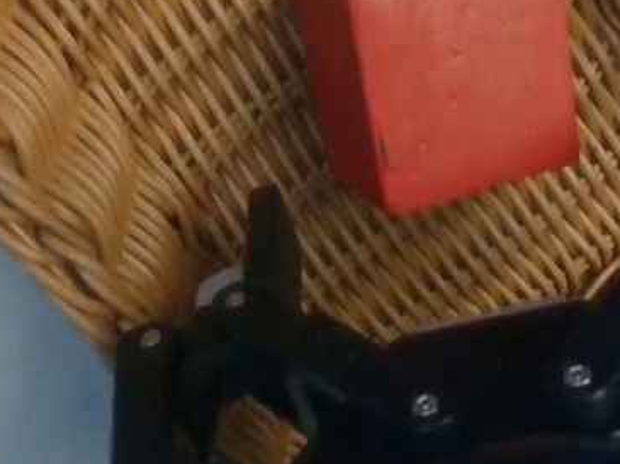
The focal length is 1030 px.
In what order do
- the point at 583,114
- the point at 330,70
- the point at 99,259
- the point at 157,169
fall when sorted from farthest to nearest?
the point at 583,114, the point at 157,169, the point at 330,70, the point at 99,259

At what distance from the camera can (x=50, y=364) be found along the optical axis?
29.0 cm

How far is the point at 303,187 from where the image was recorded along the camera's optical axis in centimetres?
28.3

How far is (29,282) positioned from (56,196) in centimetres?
6.5

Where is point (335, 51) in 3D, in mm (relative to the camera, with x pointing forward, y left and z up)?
(242, -6, 41)

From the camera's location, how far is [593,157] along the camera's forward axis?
30.3 centimetres

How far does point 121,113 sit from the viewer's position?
0.268 meters

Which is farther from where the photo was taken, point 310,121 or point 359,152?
point 310,121

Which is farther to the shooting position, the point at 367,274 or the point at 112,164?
the point at 367,274

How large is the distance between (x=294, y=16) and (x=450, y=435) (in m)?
0.164

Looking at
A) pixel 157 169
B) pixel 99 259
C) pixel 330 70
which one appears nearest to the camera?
pixel 99 259

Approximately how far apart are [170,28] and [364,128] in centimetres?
6.3

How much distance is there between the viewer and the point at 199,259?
27.7 cm

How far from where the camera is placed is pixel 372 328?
0.976ft

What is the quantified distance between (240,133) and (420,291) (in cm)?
6.9

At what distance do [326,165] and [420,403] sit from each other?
0.154 m

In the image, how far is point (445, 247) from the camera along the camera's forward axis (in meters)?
0.299

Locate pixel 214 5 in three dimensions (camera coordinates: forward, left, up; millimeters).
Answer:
(268, 24, 57)

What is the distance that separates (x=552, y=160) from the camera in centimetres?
24.3

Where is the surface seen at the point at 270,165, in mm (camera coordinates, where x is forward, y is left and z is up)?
(281, 11, 18)

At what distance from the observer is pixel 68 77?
0.255 m

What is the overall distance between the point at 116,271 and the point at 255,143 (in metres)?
0.063

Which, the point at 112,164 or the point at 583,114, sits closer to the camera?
the point at 112,164
